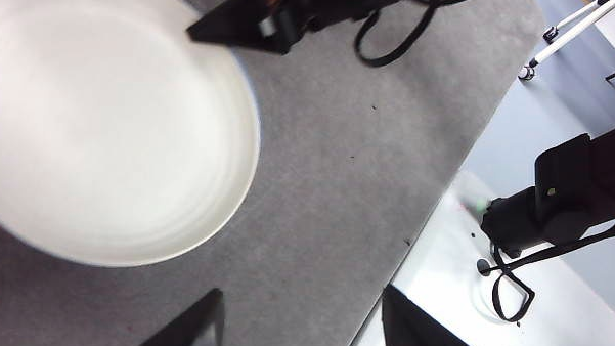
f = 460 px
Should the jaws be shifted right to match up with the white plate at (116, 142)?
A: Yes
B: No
B: No
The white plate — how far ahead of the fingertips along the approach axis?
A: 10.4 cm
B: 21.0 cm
B: 21.0 cm
